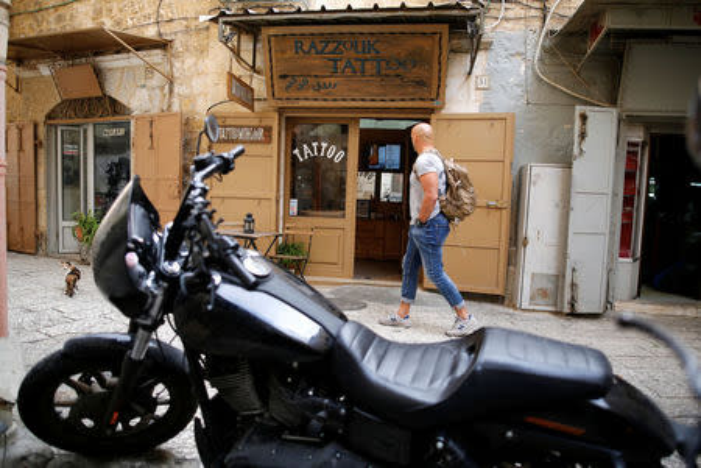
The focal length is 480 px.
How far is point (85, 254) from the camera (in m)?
7.549
